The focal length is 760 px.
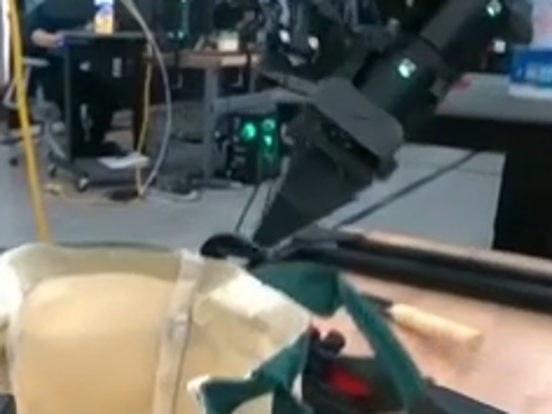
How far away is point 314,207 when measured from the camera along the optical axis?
1.552 feet

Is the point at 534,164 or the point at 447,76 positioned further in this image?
the point at 534,164

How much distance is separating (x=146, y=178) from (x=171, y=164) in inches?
12.92

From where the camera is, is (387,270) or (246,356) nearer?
(246,356)

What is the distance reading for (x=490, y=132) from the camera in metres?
1.092

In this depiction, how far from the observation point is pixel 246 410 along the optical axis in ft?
0.801

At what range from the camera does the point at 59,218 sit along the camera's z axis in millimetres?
4167

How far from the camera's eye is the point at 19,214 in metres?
4.131

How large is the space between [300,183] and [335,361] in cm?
11.6

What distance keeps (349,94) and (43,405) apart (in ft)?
0.766

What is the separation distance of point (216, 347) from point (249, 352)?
24 mm

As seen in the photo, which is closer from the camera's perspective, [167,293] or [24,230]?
[167,293]

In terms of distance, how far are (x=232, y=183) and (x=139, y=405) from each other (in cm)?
491.8

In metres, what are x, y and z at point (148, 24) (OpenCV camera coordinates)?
(-0.848, -1.184, 5.008)

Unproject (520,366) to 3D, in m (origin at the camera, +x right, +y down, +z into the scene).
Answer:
(0.184, 0.124, 0.615)

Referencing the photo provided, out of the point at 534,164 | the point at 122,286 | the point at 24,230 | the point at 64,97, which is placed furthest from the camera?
the point at 64,97

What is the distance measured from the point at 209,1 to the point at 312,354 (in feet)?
16.223

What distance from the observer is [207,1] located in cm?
519.0

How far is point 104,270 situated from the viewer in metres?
0.355

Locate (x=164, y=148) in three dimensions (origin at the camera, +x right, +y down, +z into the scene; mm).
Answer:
(-753, -385, 5058)

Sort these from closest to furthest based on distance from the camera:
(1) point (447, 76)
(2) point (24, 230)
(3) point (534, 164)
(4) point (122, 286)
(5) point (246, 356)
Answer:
(5) point (246, 356)
(4) point (122, 286)
(1) point (447, 76)
(3) point (534, 164)
(2) point (24, 230)

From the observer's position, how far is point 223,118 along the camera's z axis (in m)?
5.351

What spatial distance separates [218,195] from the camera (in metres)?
4.968
